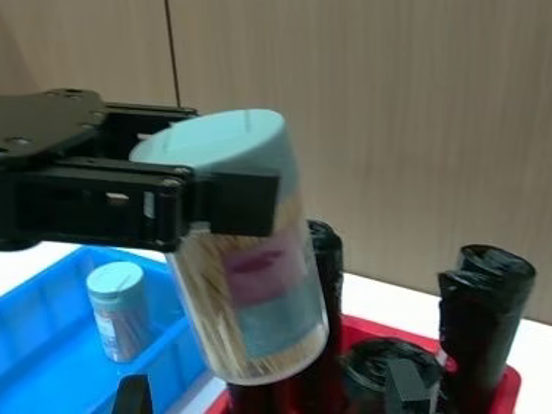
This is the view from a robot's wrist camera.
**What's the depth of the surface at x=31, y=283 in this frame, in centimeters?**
about 52.3 cm

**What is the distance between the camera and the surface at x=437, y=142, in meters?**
about 0.541 m

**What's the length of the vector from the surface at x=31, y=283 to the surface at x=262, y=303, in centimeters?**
about 41.2 cm

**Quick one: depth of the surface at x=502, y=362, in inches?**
about 14.6 in

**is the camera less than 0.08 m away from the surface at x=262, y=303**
nope

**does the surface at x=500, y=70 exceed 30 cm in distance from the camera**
yep

